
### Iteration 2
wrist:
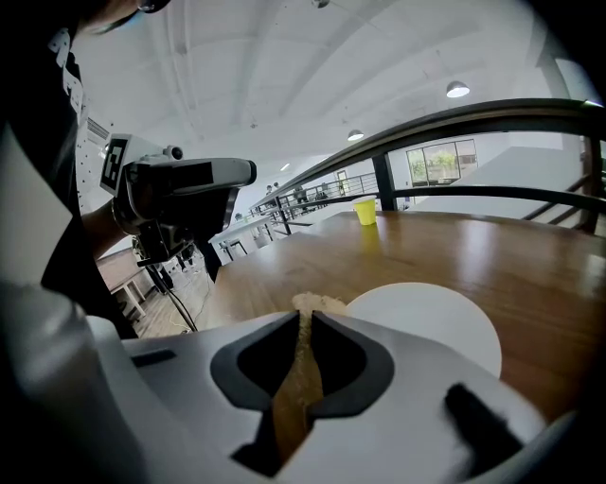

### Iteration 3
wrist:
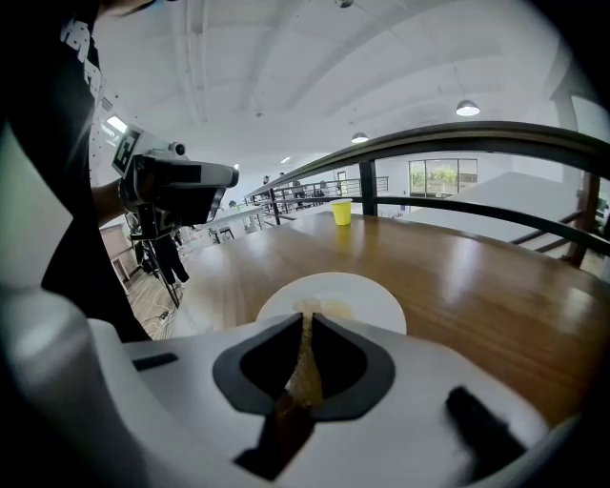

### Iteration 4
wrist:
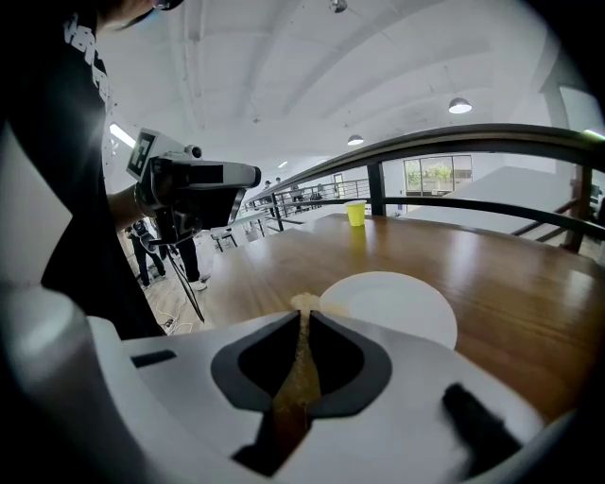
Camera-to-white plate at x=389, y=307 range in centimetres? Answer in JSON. {"answer_cm": 14.3}
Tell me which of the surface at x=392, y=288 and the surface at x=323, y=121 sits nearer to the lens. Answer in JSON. {"answer": "surface at x=392, y=288"}
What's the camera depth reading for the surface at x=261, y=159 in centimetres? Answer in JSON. {"answer_cm": 430.9}
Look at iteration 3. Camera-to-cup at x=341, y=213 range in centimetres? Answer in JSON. {"answer_cm": 45.1}
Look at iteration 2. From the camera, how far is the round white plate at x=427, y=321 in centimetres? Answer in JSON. {"answer_cm": 10.1}
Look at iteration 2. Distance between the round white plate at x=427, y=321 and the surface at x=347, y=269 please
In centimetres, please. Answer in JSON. {"answer_cm": 15.0}
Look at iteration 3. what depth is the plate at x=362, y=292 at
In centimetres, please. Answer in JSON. {"answer_cm": 16.6}
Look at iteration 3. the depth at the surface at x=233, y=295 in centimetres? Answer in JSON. {"answer_cm": 21.1}
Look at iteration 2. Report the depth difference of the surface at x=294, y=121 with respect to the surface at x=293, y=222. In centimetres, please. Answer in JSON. {"answer_cm": 210.0}
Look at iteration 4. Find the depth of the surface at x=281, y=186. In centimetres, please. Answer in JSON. {"answer_cm": 137.5}
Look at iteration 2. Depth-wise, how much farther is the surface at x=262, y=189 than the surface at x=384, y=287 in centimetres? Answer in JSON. {"answer_cm": 470.5}
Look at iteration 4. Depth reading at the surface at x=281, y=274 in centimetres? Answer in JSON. {"answer_cm": 28.1}
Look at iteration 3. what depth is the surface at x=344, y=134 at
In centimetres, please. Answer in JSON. {"answer_cm": 443.9}
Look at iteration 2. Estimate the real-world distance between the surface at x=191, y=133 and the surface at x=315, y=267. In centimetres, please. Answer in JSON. {"answer_cm": 478.4}
